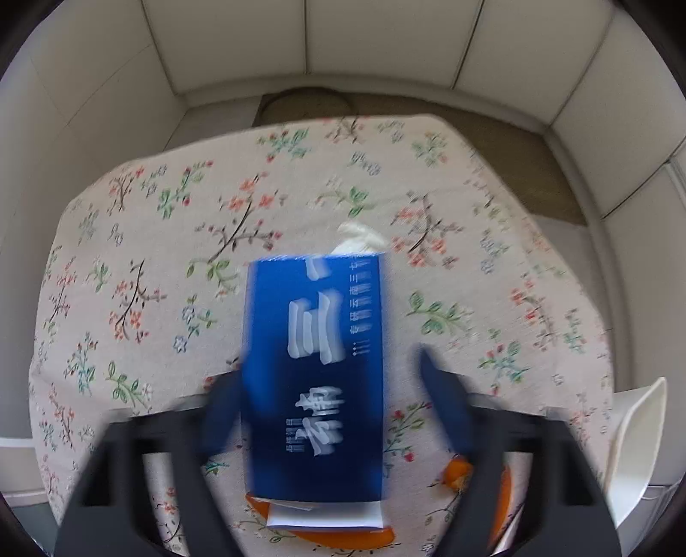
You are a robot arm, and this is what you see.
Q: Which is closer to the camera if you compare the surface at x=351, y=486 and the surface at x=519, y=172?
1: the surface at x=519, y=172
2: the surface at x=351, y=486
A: 2
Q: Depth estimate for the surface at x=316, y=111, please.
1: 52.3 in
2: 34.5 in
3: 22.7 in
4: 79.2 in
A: 3
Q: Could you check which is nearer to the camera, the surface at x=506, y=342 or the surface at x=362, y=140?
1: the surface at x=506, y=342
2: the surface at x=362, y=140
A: 1
